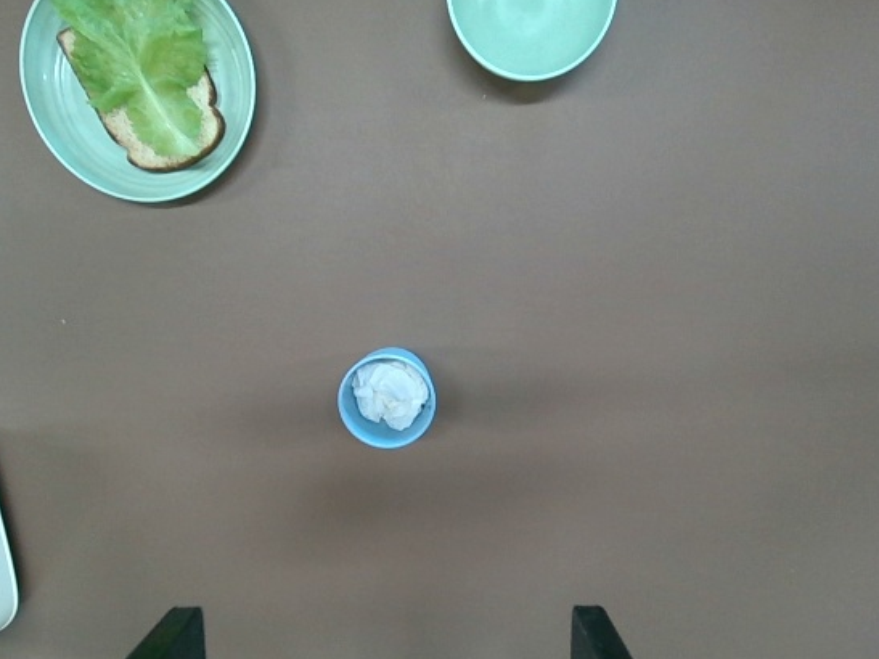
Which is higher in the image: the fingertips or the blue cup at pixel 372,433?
the blue cup at pixel 372,433
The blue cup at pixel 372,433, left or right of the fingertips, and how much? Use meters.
left by 0.040 m
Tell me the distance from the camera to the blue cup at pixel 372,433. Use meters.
0.543 m
